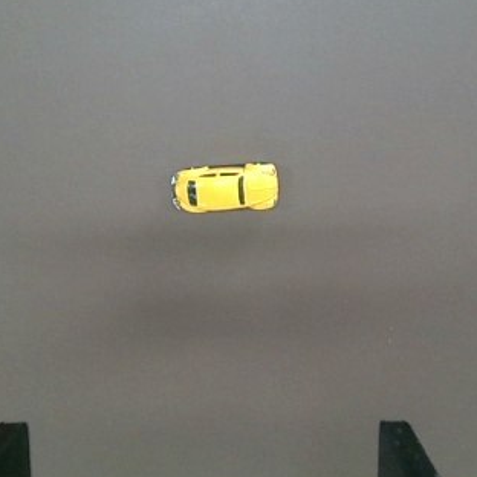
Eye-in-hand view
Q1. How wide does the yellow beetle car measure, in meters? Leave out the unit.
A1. 0.047

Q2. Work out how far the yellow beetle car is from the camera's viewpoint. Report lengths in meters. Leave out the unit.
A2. 0.597

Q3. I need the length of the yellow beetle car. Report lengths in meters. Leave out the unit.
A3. 0.106

